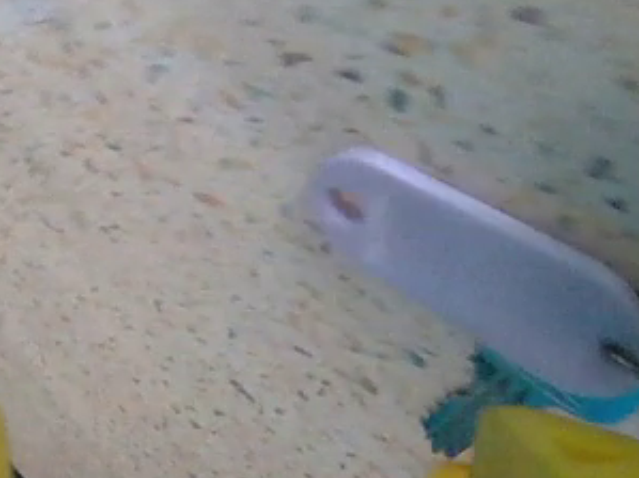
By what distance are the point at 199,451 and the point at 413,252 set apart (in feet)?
0.45

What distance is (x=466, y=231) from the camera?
10.8 cm

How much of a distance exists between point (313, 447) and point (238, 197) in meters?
0.07

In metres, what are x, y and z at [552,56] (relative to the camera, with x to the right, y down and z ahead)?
(0.024, -0.019, 0.086)

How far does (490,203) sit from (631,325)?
21mm

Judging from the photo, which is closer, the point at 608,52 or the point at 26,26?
the point at 608,52

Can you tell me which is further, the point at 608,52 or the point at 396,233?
the point at 396,233

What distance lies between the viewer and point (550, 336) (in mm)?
111

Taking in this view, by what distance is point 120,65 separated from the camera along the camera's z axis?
0.13m

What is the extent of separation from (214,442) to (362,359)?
0.282ft

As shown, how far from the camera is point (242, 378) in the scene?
0.18 meters

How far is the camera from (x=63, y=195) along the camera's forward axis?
0.18 m

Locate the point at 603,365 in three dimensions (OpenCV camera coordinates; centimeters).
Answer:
(3.4, 1.5, 10.9)

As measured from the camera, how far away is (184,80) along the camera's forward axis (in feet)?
0.41

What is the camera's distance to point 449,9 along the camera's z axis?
89mm

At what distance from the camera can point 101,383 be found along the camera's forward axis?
0.25 meters

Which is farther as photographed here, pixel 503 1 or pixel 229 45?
pixel 229 45

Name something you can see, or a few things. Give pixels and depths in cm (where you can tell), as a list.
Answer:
- pale lilac key (477,274): 11.1 cm
- teal key (499,400)
